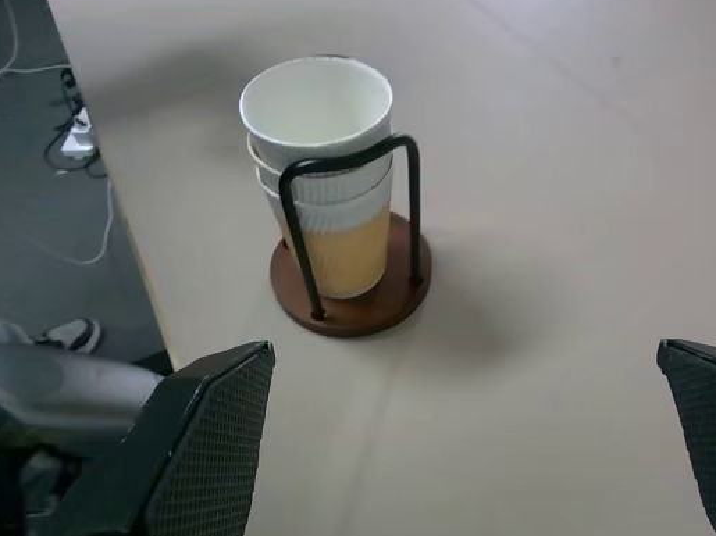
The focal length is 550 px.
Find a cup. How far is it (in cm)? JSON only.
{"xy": [319, 106], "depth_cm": 26.1}
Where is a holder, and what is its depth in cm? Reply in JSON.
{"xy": [383, 307], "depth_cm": 32.9}
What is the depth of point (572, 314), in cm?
33.2
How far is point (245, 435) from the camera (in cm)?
8.6
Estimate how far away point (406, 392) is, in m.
0.305
